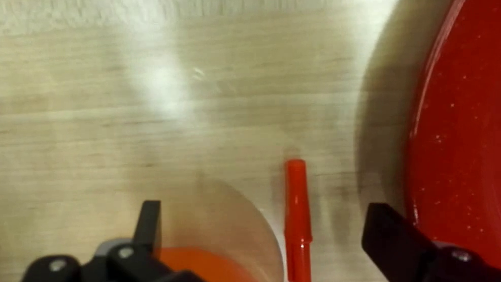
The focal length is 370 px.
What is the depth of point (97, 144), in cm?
17.1
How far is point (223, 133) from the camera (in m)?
0.166
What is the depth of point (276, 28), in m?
0.152
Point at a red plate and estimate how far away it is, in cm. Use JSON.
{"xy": [462, 171], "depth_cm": 14.8}
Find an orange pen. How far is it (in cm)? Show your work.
Pixel: (297, 212)
Edges: (284, 231), (310, 229)
Size in pixels = √((310 - 284)² + (231 - 229)²) = 26 px
Real size ≈ 1.2 cm
Distance from the camera = focal length × real size / size in pixels = 370 × 1.2 / 26 = 17.1 cm
